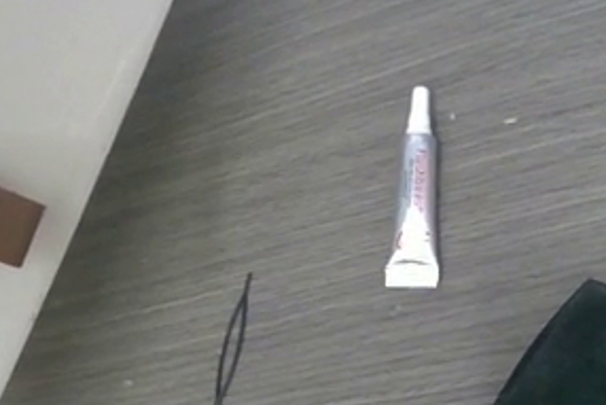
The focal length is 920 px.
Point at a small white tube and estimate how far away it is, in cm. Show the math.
Pixel: (416, 223)
Edges: (413, 98), (413, 287)
Span in pixels = 287 - 98 = 189 px
Real span ≈ 6.7 cm
Distance = focal length × real span / span in pixels = 920 × 6.7 / 189 = 32.6 cm
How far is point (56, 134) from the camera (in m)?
0.27
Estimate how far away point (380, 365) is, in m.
0.32
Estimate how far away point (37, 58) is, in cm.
25.7
